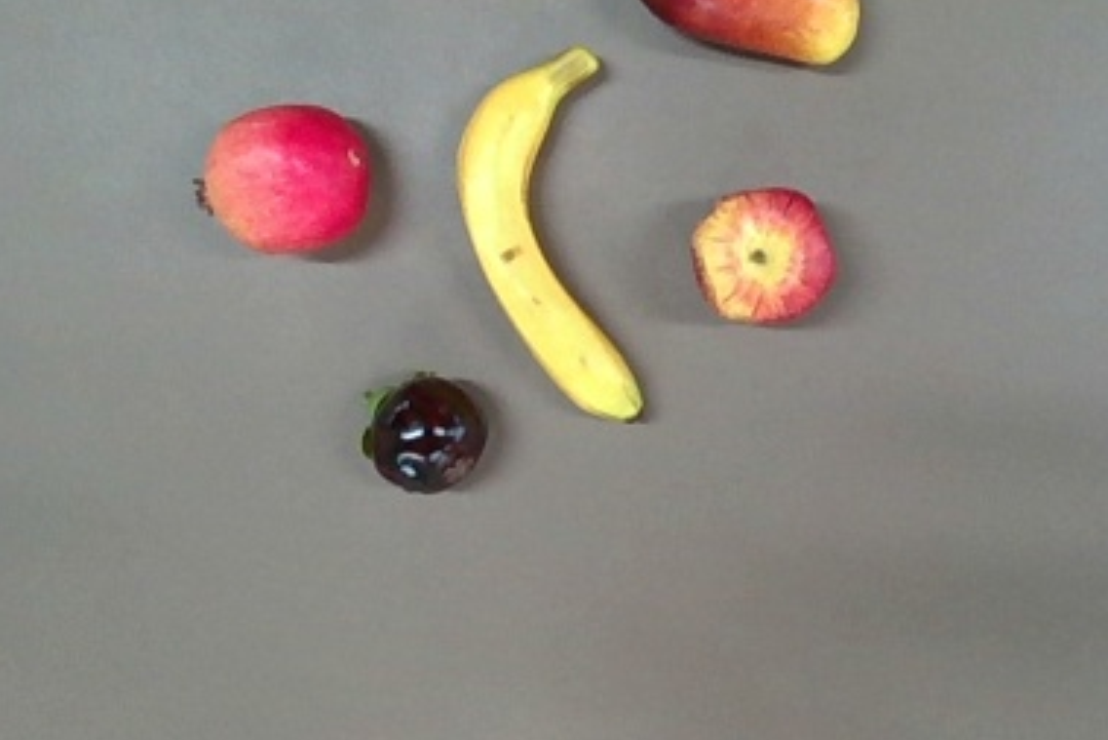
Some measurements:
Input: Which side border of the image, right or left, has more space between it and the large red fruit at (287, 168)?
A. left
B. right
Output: B
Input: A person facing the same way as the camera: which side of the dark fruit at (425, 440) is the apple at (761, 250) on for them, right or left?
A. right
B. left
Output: A
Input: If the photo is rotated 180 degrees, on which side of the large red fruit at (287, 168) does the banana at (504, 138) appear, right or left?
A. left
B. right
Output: A
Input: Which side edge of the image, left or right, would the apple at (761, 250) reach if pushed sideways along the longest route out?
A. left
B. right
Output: A
